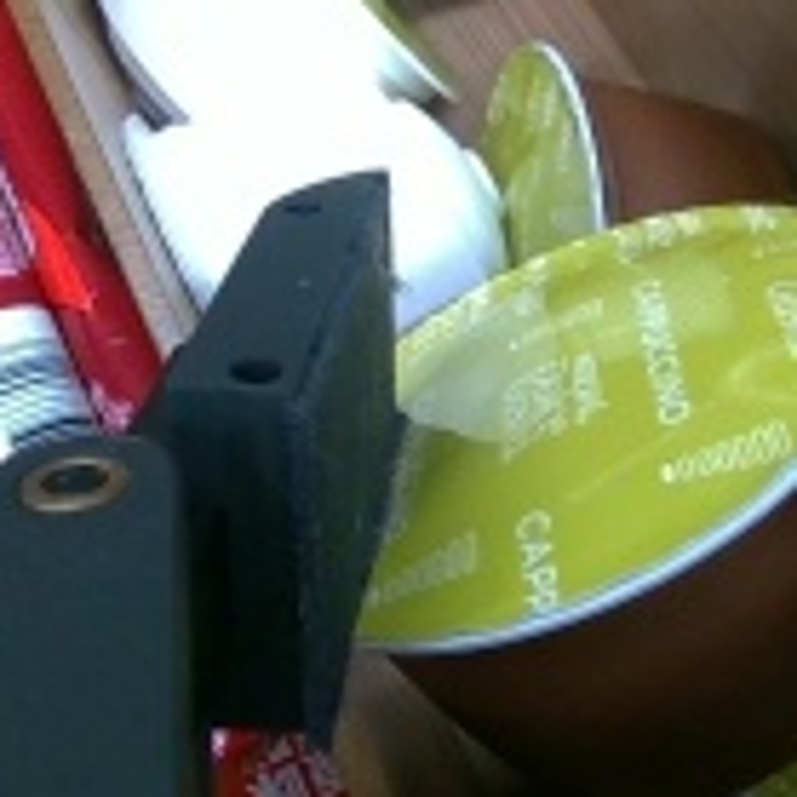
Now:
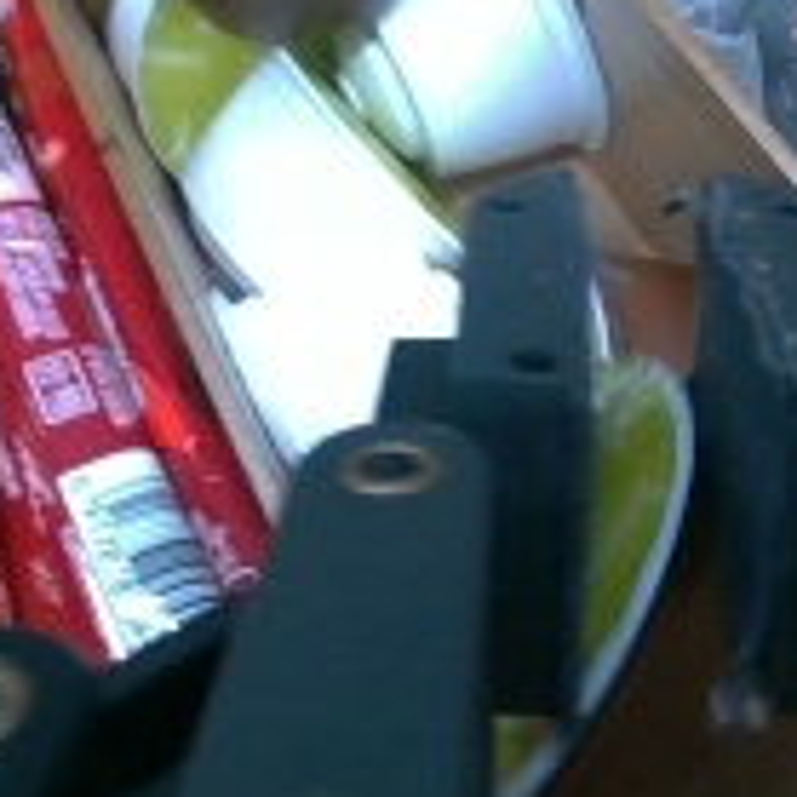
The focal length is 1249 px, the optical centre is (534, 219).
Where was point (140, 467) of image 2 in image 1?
[27, 327]
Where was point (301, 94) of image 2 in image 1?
out of view
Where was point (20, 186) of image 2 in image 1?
out of view
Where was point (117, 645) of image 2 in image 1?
out of view
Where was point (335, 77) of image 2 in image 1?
out of view
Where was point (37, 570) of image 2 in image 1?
out of view
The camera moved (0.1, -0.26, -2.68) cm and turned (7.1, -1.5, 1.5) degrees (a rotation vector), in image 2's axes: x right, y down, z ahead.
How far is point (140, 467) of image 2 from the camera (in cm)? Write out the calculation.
Same point in image 1: (27, 327)
Lens distortion: small
Corrected for the turn = (27, 327) rotated by (-7.1, 1.5, -1.5) degrees = (60, 497)
Disparity in x = 60 - 140 = -80 px
Pixels from centre = 60 - 534 = -474 px
Depth = (focal length · move right - pixels from centre · move ahead) / disparity = (1249 · 0.1 - (-474) · (-2.68)) / (-80) = (124.9 - 1270.32) / (-80) = -1145.42 / (-80) = 14.3 cm
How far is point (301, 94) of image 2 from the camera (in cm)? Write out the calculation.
Same point in image 1: out of view, so can't triangulate
Depth ≈ 18.6 cm
